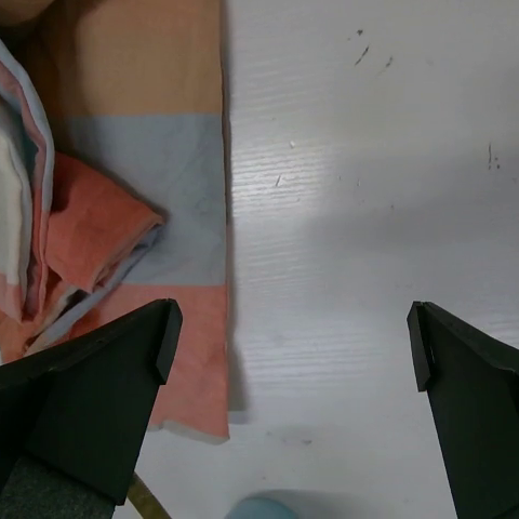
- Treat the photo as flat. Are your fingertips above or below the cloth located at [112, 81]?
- below
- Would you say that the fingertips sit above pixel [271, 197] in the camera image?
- no
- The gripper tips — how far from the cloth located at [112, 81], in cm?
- 18.1 cm
